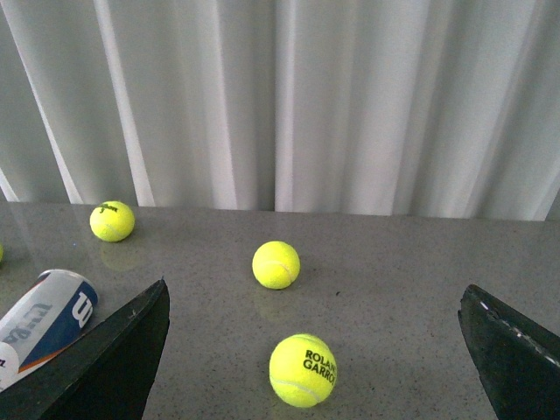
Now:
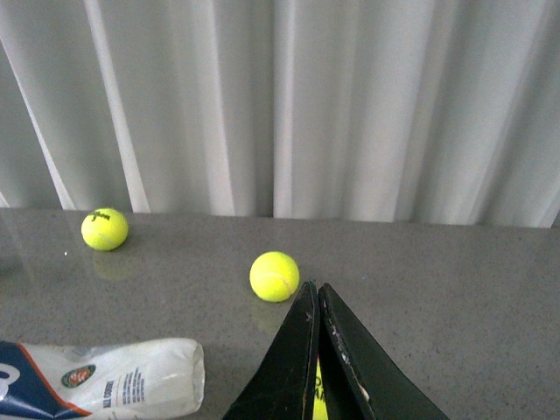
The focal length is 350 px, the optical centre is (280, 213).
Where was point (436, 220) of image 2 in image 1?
[432, 214]
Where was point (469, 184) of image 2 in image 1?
[465, 178]
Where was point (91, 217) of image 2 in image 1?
[99, 209]
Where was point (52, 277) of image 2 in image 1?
[61, 267]
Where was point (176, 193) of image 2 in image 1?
[180, 188]
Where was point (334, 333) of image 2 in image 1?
on the gripper
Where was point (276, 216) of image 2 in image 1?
[278, 210]
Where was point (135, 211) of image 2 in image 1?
[140, 205]
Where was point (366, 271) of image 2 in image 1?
[364, 261]
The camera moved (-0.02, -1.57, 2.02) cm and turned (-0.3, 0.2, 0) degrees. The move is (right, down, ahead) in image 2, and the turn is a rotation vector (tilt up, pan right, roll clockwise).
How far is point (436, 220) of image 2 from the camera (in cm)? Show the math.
Same point in image 1: (432, 214)
Lens distortion: small
Corrected for the turn = (432, 214) rotated by (0.3, -0.2, 0) degrees = (431, 212)
Shift in y = 212 - 220 = -8 px, too small to triangulate
Depth by eye: about 68.9 cm
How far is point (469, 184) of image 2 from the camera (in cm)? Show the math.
Same point in image 1: (465, 178)
Lens distortion: small
Corrected for the turn = (465, 178) rotated by (0.3, -0.2, 0) degrees = (464, 176)
Shift in y = 176 - 184 = -8 px, too small to triangulate
Depth by eye: about 62.6 cm
